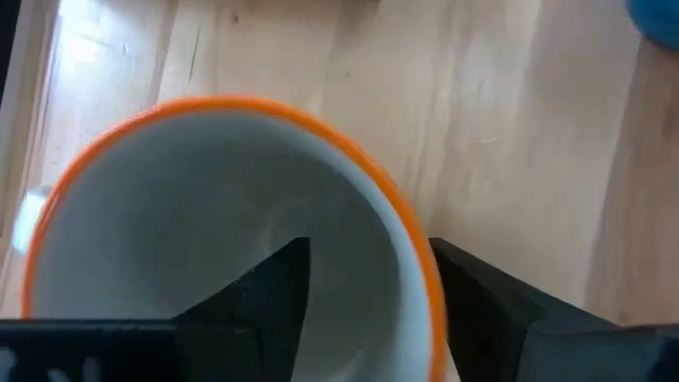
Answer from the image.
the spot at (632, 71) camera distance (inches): 5.9
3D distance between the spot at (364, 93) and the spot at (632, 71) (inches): 4.6
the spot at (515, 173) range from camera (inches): 6.1
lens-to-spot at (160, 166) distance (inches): 3.7
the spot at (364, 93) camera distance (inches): 6.5
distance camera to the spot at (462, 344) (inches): 3.3
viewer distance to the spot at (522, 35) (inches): 6.1
